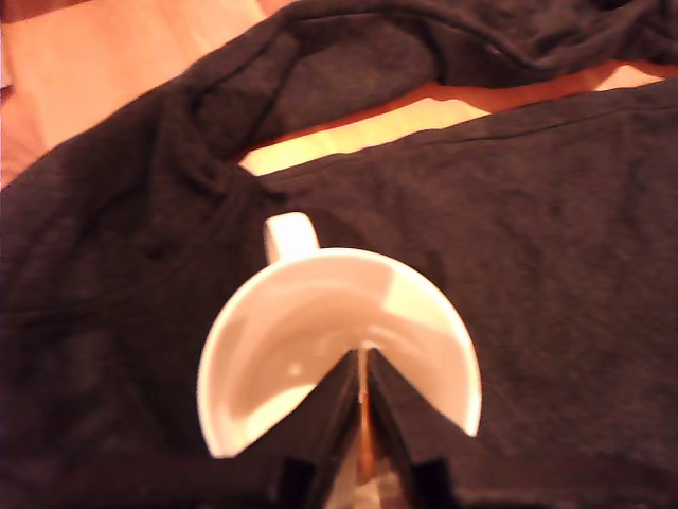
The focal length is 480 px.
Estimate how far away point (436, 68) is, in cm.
28.2
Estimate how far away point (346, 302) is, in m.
0.176
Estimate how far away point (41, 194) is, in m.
0.195
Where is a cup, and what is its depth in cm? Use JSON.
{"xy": [307, 339], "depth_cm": 19.4}
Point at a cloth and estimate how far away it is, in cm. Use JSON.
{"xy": [530, 245], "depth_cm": 25.3}
